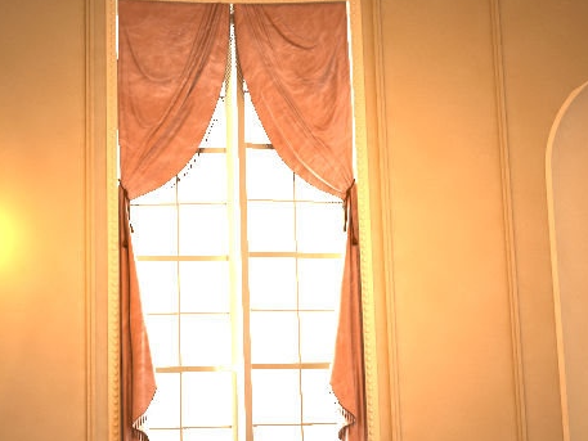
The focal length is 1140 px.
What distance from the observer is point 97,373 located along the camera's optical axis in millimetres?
5906

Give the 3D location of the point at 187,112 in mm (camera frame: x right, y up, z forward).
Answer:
(-589, 593, 6316)

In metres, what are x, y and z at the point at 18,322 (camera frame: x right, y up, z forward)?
(-1.41, -0.52, 5.80)

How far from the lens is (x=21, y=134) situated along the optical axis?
19.7 feet

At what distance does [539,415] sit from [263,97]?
2.29m

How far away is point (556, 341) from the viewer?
5.89 meters

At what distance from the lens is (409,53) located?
6.42 meters

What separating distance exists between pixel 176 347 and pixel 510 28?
253 centimetres

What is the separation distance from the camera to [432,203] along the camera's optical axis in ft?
20.4

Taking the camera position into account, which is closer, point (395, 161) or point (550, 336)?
point (550, 336)

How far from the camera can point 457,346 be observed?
6042 mm

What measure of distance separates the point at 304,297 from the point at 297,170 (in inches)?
28.0

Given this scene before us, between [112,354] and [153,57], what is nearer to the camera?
[112,354]

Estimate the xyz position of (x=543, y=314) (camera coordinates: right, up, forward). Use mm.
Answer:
(1300, -491, 5942)

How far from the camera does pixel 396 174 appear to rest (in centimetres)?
629

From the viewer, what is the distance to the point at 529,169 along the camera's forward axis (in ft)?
20.1

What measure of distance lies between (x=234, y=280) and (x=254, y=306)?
0.20 meters

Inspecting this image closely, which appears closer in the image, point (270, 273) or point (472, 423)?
point (472, 423)

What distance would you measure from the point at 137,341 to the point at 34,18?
183 centimetres

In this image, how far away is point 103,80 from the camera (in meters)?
6.25

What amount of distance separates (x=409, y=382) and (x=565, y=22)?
210 centimetres
